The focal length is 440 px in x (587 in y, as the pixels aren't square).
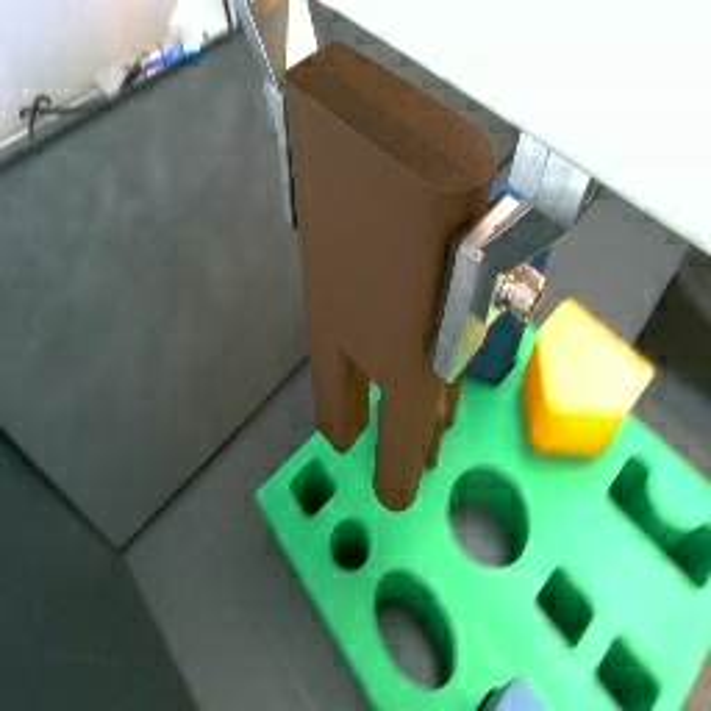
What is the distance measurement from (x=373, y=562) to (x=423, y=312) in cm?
17.6

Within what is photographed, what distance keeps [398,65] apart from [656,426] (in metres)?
0.352

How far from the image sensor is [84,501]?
31.8cm

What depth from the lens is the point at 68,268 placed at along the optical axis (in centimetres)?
30.6

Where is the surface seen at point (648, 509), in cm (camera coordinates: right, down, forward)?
(20.0, 7.6, 28.6)

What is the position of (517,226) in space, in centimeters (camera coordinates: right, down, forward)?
(3.9, -2.3, 10.0)

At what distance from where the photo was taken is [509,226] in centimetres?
10.1

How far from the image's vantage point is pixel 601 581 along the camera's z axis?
10.19 inches

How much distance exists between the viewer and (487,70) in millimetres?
78

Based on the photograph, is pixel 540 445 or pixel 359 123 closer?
pixel 359 123

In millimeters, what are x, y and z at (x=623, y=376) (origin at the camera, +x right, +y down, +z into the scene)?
(169, 8, 264)

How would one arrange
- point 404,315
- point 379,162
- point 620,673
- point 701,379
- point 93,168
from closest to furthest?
point 379,162 < point 404,315 < point 620,673 < point 93,168 < point 701,379

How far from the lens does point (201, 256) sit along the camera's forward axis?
35.4 centimetres

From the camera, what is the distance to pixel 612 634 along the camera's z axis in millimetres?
246

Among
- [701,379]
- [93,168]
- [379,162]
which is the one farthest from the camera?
[701,379]

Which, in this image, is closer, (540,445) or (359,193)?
(359,193)

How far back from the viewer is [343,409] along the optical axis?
8.42 inches

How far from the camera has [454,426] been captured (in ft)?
1.026

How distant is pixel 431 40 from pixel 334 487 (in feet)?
0.858

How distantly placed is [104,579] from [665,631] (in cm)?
34.9

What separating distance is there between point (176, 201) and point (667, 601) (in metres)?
0.390

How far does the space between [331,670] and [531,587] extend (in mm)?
136

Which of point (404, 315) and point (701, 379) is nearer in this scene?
point (404, 315)
